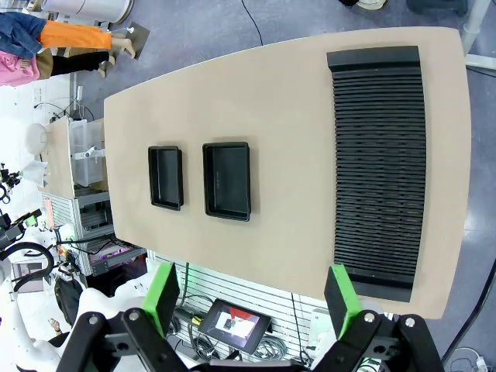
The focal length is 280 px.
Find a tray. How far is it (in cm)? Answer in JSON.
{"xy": [226, 159], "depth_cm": 70.5}
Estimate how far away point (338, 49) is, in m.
0.497
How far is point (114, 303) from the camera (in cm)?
89.3
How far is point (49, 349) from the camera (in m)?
0.713
